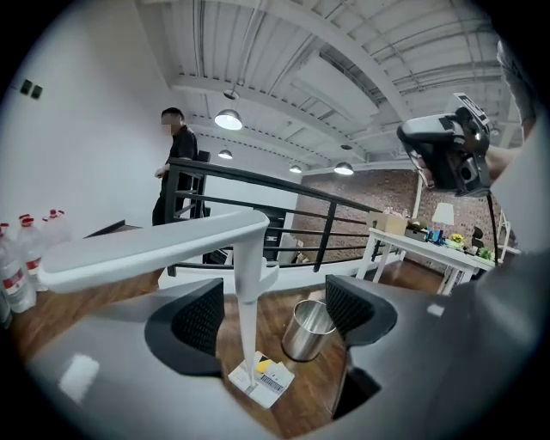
(1) does the camera sit more than 3 meters from the spot at pixel (208, 190)
Solution: yes
(2) the depth at the spot at pixel (357, 130) in metres? Number only.
Solution: 2.67
(3) Where along the depth axis is the spot at pixel (235, 190), counting from the camera in metres? Number only.
Solution: 5.60
(4) Please report the distance between the lens and the spot at pixel (375, 228). (Unit: metres) Number only.
Solution: 0.90
(5) What's the distance to the spot at pixel (300, 154) from the camera position in metres? Number only.
Solution: 4.79
